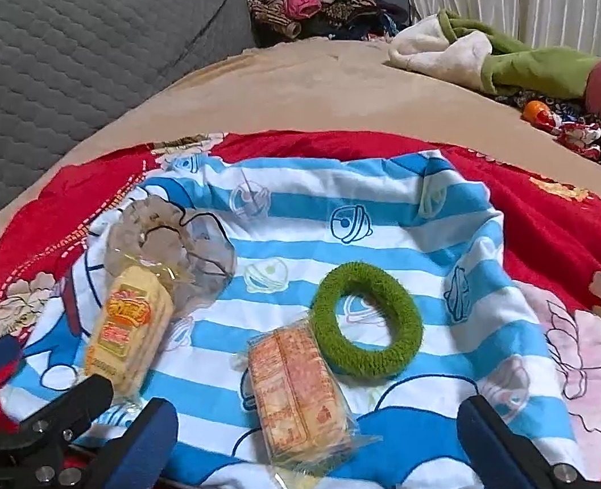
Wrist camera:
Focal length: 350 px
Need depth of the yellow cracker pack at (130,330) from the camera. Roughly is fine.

7 inches.

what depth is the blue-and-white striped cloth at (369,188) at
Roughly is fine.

11 inches.

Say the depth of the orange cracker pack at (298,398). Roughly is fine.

6 inches.

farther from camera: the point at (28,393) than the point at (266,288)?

No.

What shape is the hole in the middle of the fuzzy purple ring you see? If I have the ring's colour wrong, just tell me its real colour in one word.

Green

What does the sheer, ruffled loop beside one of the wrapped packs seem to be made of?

It seems to be made of thin, see-through fabric.

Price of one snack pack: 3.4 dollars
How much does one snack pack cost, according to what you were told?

3.4 dollars

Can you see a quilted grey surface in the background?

Yes, at the upper left.

